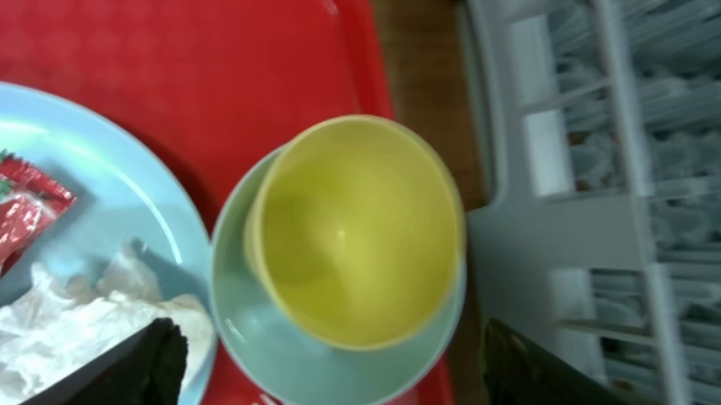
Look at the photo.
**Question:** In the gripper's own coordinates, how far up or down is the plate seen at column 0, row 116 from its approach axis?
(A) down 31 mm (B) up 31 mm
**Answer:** (B)

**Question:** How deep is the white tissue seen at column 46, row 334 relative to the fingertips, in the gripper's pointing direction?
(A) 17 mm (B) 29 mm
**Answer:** (B)

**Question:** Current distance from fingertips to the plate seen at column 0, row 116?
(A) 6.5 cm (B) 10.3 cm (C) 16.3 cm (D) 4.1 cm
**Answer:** (C)

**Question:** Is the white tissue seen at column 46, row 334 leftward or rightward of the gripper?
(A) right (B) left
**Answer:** (B)

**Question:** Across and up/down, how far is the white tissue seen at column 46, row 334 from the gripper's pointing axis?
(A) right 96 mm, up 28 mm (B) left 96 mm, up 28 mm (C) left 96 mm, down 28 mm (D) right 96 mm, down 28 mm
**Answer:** (C)

